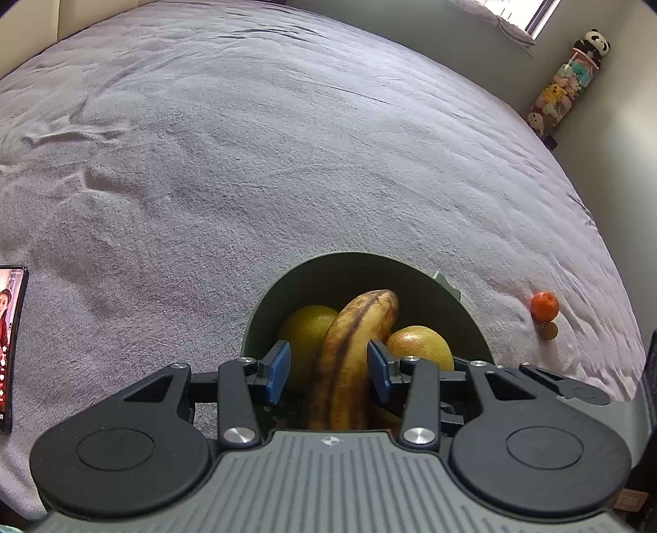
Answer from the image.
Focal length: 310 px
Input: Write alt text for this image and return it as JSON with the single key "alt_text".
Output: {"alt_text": "Gripper above a green container holding a browned banana and other fruit, set on a soft greyish-purple bed cover"}
Input: Depth to the dark green bowl located at <349, 271>, please. Report lengths in cm. Answer in JSON.
Output: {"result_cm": 22.7}
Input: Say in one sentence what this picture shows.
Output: A gripper with two blue-tipped fingers is over a green container of fruit on a bed with a pale greyish-purple cover.
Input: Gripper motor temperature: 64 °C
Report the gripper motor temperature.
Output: 64 °C
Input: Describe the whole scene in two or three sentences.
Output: A dark gripper with blue fingertips reaches toward a green container holding a browned banana and rounder yellowish fruit. The container sits on a bed with a greyish-purple cover, with a small orange-red fruit and a smaller brownish one to its right and a phone with its screen lit at the left edge. In the background, a clear tube of plush toys with a panda on top stands in the corner near a window.
